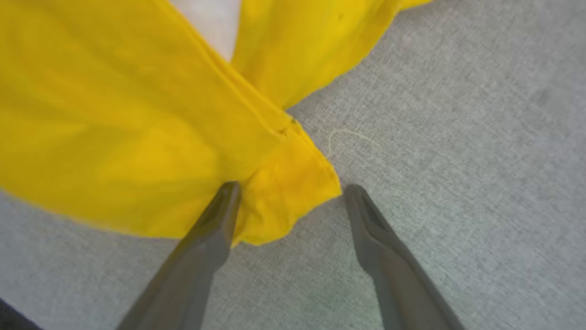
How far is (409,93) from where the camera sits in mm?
102

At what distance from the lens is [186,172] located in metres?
0.094

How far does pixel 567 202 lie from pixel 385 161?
0.253ft

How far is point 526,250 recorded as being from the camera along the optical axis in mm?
105

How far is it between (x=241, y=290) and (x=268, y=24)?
9.7 cm

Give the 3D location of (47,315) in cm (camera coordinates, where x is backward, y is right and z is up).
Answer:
(-10.5, -10.4, -6.4)

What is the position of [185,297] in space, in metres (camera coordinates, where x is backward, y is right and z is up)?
(-0.063, -0.026, -0.032)

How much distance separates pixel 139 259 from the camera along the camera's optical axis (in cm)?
10.1

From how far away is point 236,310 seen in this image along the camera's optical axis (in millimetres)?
103

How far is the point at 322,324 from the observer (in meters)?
0.104

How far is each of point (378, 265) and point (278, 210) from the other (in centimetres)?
3.7

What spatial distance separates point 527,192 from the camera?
105 millimetres

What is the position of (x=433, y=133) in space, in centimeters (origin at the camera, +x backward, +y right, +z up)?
(-10.2, 5.3, 1.2)

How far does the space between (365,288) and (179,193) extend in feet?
0.256

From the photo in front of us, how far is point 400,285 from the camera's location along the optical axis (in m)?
0.068

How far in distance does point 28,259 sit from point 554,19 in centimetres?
23.8

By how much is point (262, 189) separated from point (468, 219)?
3.11 inches

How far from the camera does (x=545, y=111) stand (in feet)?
0.349
